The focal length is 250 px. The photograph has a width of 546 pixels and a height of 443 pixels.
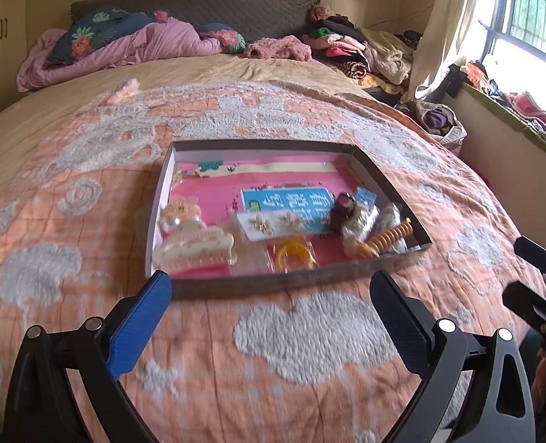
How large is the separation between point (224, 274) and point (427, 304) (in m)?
0.23

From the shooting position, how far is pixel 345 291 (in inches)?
9.31

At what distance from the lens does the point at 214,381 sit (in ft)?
0.53

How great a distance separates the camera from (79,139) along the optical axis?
375 millimetres

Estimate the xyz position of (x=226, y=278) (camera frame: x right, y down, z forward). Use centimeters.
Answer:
(-3.6, 4.5, 18.6)

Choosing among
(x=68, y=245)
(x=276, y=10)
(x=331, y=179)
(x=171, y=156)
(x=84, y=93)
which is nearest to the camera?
(x=68, y=245)

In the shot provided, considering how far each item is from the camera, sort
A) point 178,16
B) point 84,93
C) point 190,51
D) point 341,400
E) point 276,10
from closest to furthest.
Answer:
point 341,400
point 84,93
point 190,51
point 178,16
point 276,10

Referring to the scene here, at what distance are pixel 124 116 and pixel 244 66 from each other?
0.74 meters

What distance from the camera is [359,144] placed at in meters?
0.48

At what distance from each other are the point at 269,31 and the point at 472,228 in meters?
1.95

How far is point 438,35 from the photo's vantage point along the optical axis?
104.5 cm

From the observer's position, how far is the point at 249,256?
22.0 centimetres

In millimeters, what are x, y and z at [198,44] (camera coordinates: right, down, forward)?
(-425, -1010, 1093)

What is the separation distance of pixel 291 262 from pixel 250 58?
1.33m

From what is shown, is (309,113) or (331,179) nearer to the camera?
(331,179)

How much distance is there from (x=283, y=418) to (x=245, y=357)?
0.205 feet

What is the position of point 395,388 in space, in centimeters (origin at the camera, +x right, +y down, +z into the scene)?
(11.1, 15.5, 16.5)

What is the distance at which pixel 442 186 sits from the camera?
0.39 m

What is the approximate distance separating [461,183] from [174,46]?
4.763 ft

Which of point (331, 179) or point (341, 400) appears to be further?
point (331, 179)

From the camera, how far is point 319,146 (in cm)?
38.1

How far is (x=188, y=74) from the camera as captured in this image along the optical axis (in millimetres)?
787
